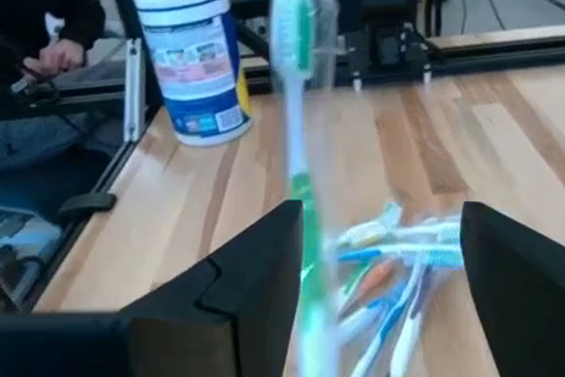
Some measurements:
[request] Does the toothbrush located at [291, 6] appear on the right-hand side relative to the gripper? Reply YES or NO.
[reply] NO
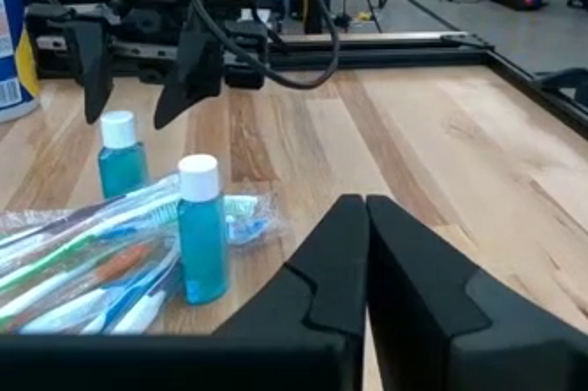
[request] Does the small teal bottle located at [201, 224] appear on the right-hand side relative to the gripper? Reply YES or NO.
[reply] NO
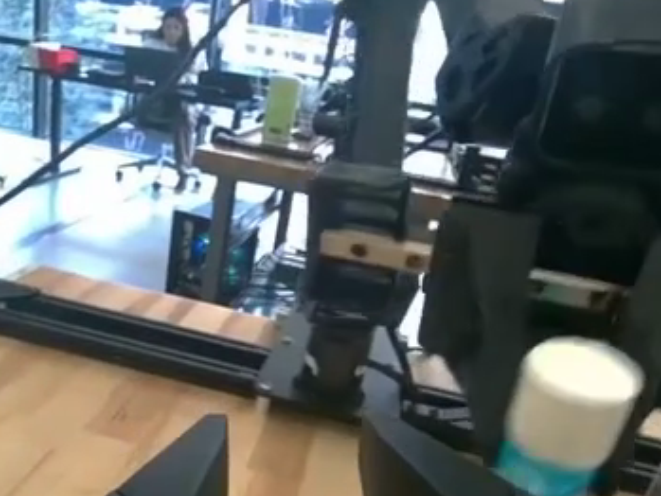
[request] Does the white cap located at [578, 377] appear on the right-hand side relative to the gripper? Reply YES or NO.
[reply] YES
